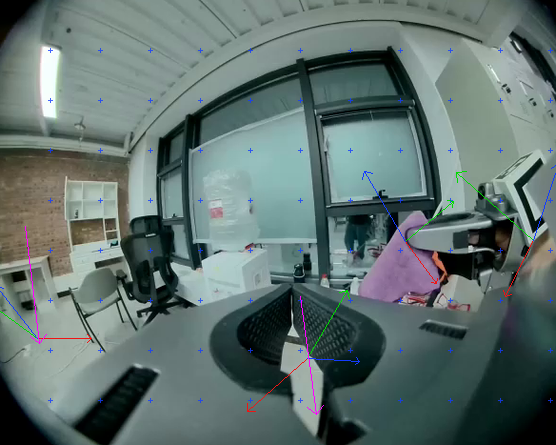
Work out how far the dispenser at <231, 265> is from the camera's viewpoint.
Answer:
0.687 metres
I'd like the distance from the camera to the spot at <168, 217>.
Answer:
2.074 metres
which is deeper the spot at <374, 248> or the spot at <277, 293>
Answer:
The spot at <374, 248>
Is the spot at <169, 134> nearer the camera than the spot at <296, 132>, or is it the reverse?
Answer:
The spot at <296, 132>
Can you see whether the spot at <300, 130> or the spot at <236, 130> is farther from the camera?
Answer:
The spot at <236, 130>
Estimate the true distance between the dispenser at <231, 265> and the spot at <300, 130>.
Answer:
1.188 metres
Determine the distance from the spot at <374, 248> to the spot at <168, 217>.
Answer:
2.790 metres
